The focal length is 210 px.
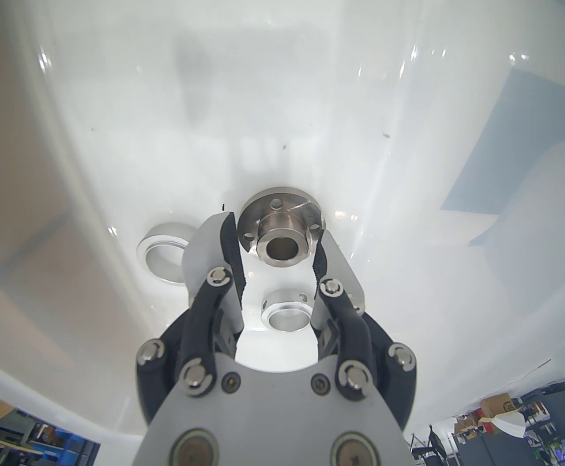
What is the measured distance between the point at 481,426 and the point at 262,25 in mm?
4490

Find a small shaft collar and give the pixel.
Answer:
(284,311)

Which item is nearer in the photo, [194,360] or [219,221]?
[194,360]

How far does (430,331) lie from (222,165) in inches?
11.34

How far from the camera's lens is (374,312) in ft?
0.68

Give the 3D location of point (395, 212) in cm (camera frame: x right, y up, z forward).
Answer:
(7.9, 1.5, 13.8)

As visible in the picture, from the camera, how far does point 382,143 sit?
0.11 meters

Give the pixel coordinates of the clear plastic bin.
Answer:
[265,110]

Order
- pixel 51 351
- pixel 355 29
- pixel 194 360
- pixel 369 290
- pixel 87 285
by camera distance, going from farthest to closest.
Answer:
pixel 369 290
pixel 87 285
pixel 51 351
pixel 355 29
pixel 194 360

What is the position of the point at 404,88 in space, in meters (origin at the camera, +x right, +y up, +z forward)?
(0.062, 0.071, 0.097)

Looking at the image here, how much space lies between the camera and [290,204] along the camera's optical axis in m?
0.12

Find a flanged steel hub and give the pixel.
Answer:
(278,233)

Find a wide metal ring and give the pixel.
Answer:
(163,253)

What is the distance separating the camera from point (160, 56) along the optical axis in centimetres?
8.8

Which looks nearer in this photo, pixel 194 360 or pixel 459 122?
pixel 194 360

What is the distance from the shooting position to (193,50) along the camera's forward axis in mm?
88

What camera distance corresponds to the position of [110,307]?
0.526 ft

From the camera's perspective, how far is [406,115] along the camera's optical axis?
0.340 feet

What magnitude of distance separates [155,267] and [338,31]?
0.17 m

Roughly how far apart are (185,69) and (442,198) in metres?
0.16

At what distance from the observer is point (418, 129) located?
4.22 inches
